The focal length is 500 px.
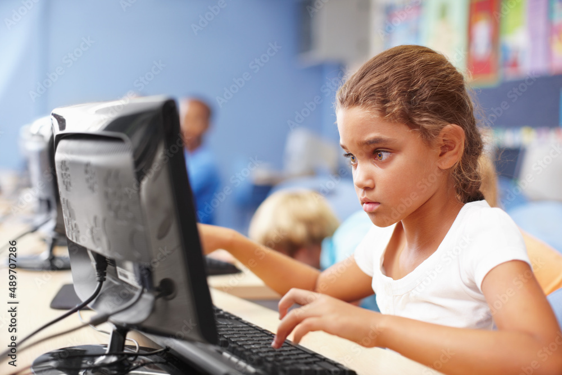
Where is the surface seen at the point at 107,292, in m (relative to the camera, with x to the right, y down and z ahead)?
(-0.23, 0.14, 0.68)

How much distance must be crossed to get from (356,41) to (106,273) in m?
4.34

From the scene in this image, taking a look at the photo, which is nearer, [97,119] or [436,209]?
[97,119]

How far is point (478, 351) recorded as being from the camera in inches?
22.6

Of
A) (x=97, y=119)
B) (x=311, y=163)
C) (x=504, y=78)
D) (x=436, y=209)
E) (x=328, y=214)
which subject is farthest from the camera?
(x=311, y=163)

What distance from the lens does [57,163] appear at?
2.27 feet

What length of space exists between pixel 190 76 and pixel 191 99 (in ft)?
5.92

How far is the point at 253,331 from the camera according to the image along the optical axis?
2.34 feet

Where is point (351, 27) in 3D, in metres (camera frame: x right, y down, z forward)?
(0.65, -1.46, 4.61)

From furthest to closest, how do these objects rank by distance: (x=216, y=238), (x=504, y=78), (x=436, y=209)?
(x=504, y=78), (x=216, y=238), (x=436, y=209)

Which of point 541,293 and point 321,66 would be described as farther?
point 321,66

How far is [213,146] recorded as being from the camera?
501cm

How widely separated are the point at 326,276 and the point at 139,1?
4.34m

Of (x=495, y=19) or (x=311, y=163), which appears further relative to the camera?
(x=311, y=163)

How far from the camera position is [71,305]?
95 cm

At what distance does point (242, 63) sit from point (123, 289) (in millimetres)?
4669

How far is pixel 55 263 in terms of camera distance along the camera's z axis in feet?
4.39

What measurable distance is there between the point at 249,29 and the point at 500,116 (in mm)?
3032

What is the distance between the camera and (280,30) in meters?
5.19

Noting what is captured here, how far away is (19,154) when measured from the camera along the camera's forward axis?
14.4 ft

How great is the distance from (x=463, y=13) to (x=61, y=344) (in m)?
3.01

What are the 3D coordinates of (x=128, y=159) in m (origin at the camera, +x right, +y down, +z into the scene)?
(-0.16, -0.03, 0.51)

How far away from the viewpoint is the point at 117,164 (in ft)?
1.74
